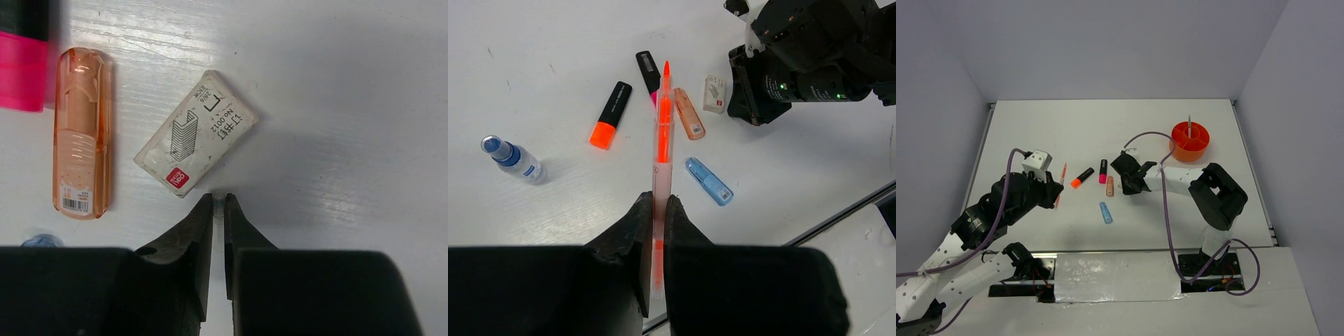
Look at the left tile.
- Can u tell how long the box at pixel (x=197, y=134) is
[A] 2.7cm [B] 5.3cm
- [B] 5.3cm
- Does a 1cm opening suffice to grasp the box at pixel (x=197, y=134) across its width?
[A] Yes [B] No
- [B] No
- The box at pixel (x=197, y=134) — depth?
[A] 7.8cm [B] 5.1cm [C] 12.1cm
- [C] 12.1cm
